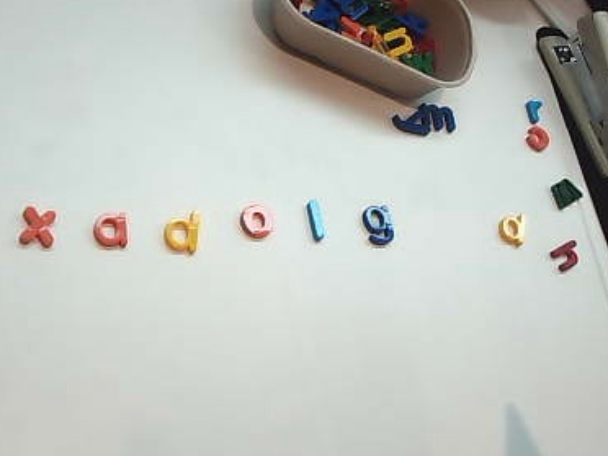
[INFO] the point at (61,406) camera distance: 43 centimetres.
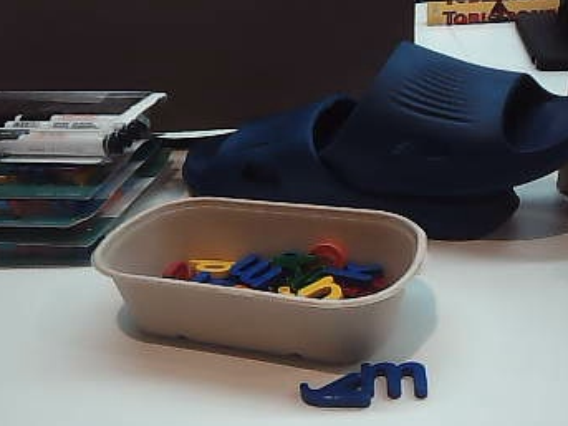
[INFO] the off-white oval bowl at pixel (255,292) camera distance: 38 centimetres.
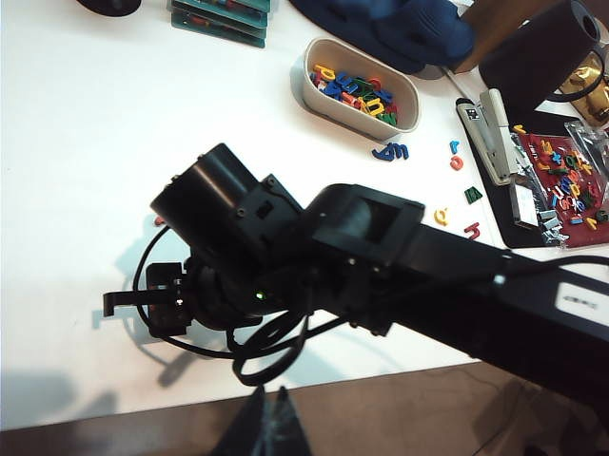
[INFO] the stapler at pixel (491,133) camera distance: 72 centimetres.
